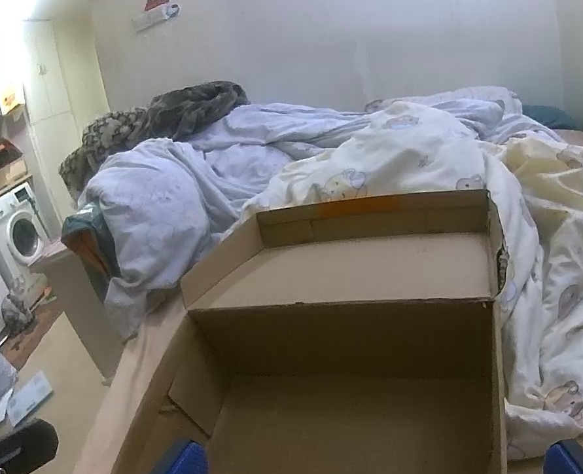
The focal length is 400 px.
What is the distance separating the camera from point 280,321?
0.34 m

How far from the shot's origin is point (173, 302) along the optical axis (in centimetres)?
69.1

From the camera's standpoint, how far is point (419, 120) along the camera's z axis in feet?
1.82

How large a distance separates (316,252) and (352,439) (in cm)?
21.1

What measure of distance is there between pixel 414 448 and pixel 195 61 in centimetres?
178.0

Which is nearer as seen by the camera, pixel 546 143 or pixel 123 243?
pixel 546 143

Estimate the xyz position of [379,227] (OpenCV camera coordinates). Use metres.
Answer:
(0.101, -0.012, 0.461)

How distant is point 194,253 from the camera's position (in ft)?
2.29

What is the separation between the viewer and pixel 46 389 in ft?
4.65

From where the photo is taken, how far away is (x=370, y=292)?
0.32 metres

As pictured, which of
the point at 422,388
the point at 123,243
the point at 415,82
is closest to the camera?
the point at 422,388

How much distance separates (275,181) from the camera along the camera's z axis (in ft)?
2.11

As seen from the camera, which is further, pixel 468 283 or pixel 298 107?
pixel 298 107

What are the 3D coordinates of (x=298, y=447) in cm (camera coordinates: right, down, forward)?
(0.1, 18.7, 32.8)

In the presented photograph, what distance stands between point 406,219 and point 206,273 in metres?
0.23

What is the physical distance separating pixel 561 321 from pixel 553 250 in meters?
0.10

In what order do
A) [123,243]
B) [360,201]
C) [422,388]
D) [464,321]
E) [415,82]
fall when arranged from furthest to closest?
[415,82], [123,243], [360,201], [422,388], [464,321]

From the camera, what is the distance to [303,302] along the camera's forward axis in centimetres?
32.8

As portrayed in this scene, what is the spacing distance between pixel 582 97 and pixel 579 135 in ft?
0.94

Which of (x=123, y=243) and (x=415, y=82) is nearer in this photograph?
(x=123, y=243)

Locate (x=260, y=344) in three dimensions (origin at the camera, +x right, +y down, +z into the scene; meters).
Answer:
(-0.031, 0.101, 0.374)

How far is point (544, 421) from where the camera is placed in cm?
24.4

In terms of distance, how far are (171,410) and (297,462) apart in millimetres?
124
